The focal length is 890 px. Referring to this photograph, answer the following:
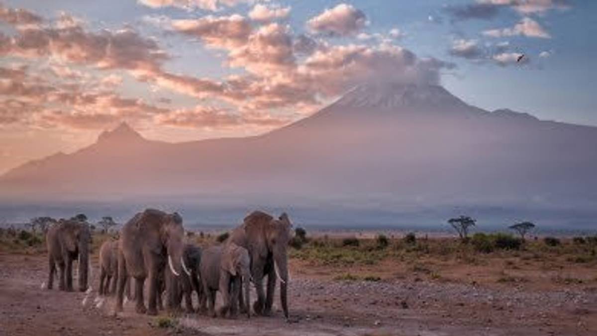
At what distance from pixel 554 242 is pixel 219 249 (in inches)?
2275

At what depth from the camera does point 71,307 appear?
24.6 metres

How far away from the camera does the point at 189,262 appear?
24750 mm

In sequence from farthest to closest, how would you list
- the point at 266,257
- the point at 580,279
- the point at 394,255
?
the point at 394,255
the point at 580,279
the point at 266,257

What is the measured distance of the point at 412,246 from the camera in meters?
67.2

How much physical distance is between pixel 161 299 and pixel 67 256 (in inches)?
269

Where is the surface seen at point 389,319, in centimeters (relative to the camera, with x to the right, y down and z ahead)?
(235, 391, 2295)

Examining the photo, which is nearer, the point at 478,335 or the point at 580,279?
the point at 478,335

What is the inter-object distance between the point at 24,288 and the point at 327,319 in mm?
12767

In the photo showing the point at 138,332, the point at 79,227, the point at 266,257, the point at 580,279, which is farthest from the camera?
the point at 580,279

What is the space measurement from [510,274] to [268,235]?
20056 millimetres

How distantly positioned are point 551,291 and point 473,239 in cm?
3764

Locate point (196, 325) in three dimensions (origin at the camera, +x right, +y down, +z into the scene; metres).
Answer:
(-2.38, 3.66, 20.66)

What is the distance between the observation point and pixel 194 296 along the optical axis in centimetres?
2961

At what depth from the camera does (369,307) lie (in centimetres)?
2591

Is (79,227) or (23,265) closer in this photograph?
(79,227)

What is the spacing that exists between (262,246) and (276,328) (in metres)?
3.65

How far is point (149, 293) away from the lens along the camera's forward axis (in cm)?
2252

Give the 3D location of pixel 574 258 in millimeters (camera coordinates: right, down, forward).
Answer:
(16134, 5257, 51844)

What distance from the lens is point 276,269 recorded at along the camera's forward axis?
22906 mm

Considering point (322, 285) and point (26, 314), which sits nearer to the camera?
point (26, 314)

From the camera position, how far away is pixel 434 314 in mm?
24438

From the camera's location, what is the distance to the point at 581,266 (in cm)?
4753
